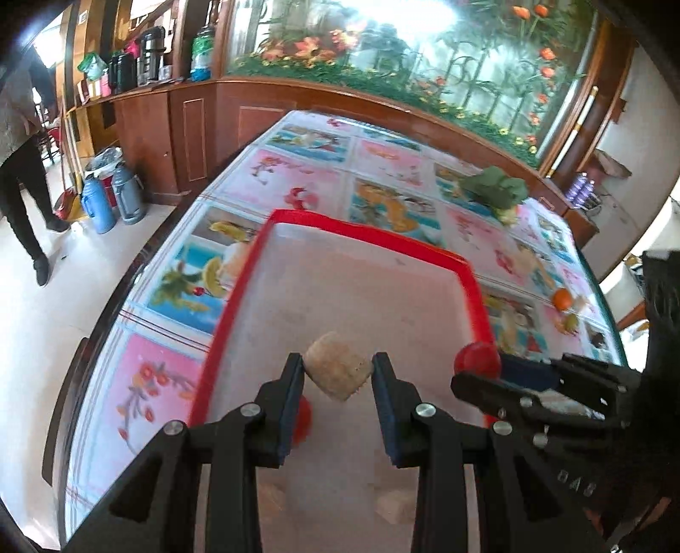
### Toward the red-rimmed tray @ [369, 238], does the beige chunk need to move up or down in the image?
Up.

### Taking the beige chunk as the reference, is the red-rimmed tray @ [369, 238] closer or farther from the camera's point of view?
Farther.

### Is the beige chunk skinnier than 7 cm?
Yes.

